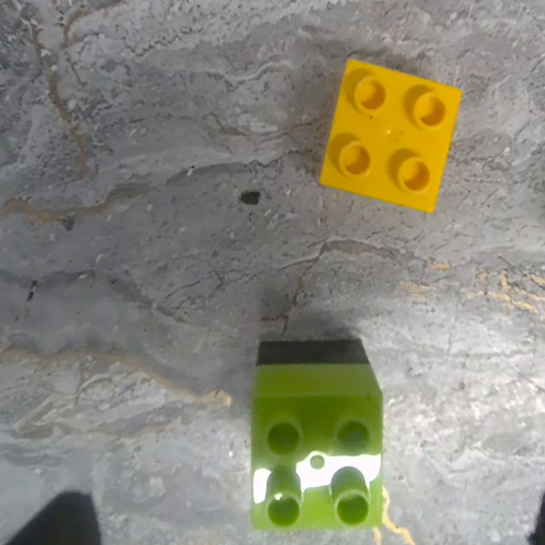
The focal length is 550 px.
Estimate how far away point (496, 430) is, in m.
0.175
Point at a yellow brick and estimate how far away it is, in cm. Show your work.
Position in the image: (391, 133)
Edges: (334, 121), (449, 151)
Apparent size = √((449 − 334)² + (151 − 121)²) = 119 px
Actual size ≈ 3.1 cm
Depth = focal length × actual size ÷ apparent size = 550 × 3.1 ÷ 119 = 14.3 cm
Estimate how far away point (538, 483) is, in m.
0.177
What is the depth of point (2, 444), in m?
0.167
